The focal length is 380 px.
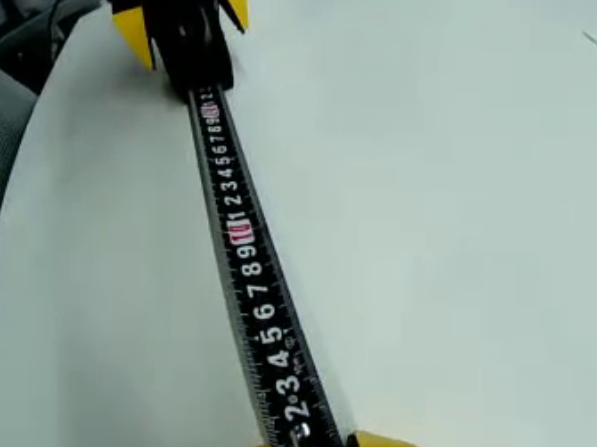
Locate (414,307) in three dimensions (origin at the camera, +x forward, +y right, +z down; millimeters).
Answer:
(145, 47, 34)

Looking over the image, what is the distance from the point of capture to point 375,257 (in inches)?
6.35

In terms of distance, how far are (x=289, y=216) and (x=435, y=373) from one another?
3.81 inches

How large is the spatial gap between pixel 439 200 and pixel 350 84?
0.356ft

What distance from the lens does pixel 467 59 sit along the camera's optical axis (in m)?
0.250

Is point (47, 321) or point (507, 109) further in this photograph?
point (507, 109)

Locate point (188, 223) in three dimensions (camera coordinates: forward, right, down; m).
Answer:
(0.185, -0.056, -0.001)

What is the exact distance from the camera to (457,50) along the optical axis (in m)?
0.258

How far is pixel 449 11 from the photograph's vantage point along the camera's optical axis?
12.08 inches

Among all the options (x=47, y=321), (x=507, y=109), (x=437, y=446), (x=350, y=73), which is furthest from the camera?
(x=350, y=73)

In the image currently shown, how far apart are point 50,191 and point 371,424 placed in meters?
0.244

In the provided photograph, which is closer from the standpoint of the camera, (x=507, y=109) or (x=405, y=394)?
(x=405, y=394)

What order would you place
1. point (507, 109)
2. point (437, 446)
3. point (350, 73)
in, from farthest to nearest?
point (350, 73) > point (507, 109) > point (437, 446)

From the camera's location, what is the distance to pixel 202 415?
5.11 inches

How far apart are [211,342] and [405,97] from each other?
0.603 ft

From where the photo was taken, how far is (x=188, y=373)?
5.54 inches

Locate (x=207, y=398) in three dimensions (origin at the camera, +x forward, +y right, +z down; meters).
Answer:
(0.134, -0.037, 0.068)

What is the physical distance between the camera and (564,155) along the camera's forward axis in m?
0.185

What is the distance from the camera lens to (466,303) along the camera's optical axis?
0.143 m

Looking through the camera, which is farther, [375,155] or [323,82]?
[323,82]

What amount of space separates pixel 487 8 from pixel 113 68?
1.251 feet

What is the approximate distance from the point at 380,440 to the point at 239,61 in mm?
271

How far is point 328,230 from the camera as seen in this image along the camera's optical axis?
6.78 inches
